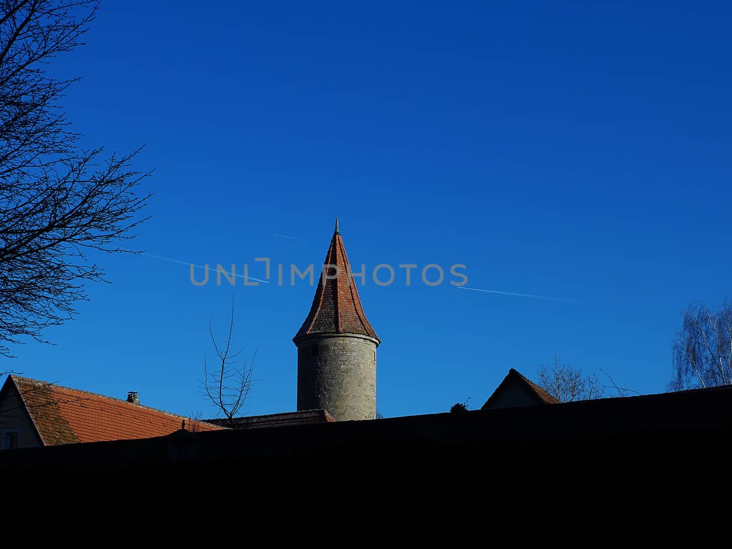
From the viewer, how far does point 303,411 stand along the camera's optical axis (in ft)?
123

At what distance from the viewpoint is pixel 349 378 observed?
141ft

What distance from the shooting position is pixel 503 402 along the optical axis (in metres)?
25.1

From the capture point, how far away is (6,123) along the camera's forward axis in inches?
259

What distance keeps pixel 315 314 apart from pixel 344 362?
329 cm

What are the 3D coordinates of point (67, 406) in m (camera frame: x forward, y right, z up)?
(25.92, -8.93, -3.95)

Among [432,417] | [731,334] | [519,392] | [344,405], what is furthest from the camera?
[344,405]

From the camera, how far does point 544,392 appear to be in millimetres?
25075

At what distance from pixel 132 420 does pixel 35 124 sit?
22.6 meters

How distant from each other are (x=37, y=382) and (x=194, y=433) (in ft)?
77.1

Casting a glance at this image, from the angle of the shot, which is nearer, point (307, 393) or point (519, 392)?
point (519, 392)

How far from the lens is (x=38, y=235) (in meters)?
6.73

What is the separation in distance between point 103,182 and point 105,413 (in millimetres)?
21819

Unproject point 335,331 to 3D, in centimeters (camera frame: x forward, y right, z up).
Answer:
(4373, -154, -283)

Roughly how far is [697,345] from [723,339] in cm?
99

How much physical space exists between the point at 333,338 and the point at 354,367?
5.91ft

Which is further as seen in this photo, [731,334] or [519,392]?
[731,334]

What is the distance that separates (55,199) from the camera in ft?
22.3

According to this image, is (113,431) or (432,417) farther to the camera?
(113,431)

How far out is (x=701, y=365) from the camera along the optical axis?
3498cm

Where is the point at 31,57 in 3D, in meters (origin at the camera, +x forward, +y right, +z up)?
(6.66, -2.58, 1.67)

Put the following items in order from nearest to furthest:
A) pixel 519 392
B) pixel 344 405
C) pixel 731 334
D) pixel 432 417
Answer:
pixel 432 417 < pixel 519 392 < pixel 731 334 < pixel 344 405

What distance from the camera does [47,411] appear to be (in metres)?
24.5
